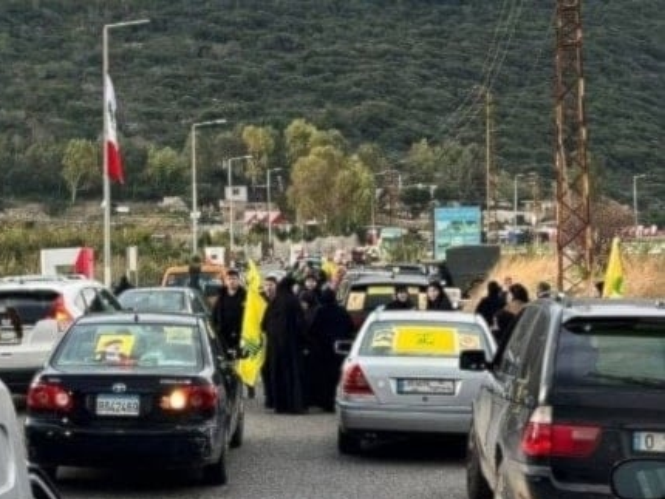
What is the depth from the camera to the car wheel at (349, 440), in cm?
1535.2
